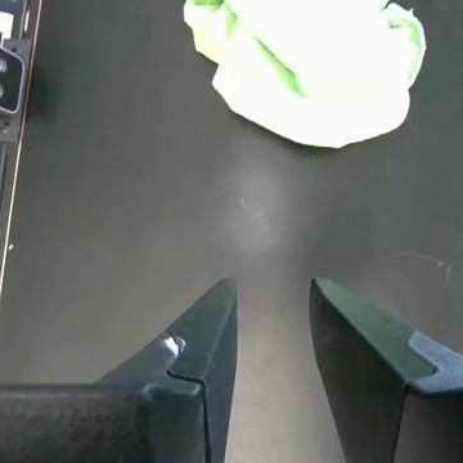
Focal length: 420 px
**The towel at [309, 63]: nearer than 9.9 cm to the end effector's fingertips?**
no

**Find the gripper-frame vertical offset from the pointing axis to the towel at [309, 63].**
up 6.2 cm

